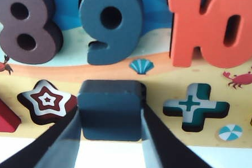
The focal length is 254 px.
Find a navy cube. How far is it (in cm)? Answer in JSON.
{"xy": [111, 108], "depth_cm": 12.0}
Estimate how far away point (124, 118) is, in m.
0.122
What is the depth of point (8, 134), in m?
0.167
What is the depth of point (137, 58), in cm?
12.9
